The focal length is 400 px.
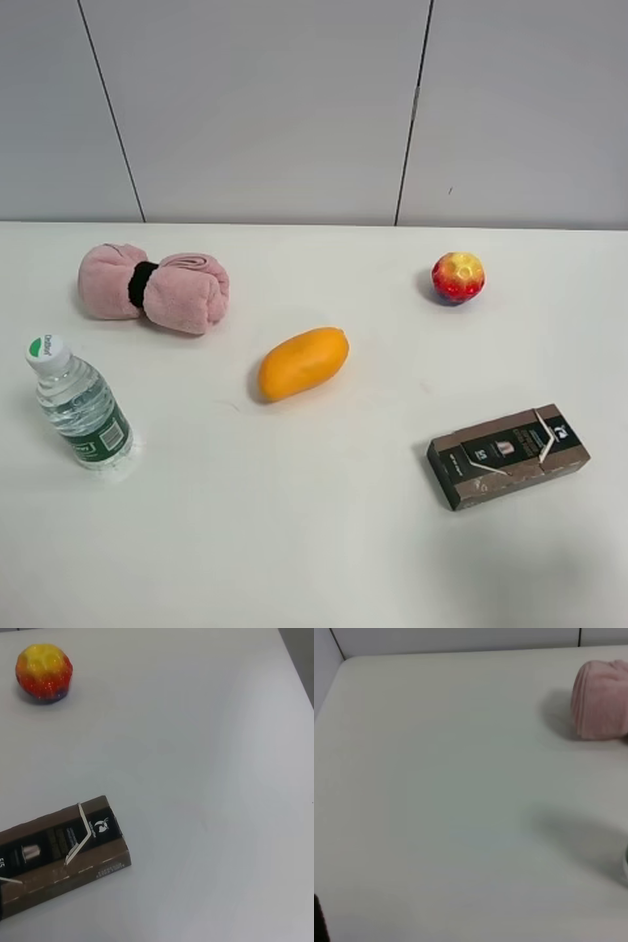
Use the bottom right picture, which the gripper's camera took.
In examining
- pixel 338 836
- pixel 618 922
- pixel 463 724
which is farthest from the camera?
pixel 463 724

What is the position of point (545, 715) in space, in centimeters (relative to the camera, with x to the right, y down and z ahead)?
(11.3, -10.4, 59.5)

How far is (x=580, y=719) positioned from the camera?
512 millimetres

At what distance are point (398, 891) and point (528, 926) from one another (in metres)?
0.151

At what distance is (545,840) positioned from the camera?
1.533 feet

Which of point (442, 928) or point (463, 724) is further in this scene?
point (463, 724)

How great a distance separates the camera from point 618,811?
0.477 meters

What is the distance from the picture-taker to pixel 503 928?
16.25 inches

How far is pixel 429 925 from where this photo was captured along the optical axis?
16.79 inches

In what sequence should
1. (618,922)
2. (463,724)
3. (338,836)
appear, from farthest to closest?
(463,724)
(338,836)
(618,922)

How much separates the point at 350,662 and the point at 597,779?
0.508m

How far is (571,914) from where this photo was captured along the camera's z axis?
0.411m

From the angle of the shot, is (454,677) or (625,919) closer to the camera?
(625,919)

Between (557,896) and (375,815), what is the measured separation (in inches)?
9.92

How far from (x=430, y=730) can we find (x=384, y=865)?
0.225m

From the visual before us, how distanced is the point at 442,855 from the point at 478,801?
0.086m

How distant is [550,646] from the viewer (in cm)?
69.9

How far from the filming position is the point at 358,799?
547 millimetres

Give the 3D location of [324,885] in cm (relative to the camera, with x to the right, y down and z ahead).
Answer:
(-16.9, 11.7, 47.4)

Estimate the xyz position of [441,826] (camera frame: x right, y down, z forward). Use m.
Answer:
(-0.037, 0.052, 0.501)

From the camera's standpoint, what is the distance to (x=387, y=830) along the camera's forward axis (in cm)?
50.9

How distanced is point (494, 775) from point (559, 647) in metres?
0.305

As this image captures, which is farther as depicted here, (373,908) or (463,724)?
(463,724)
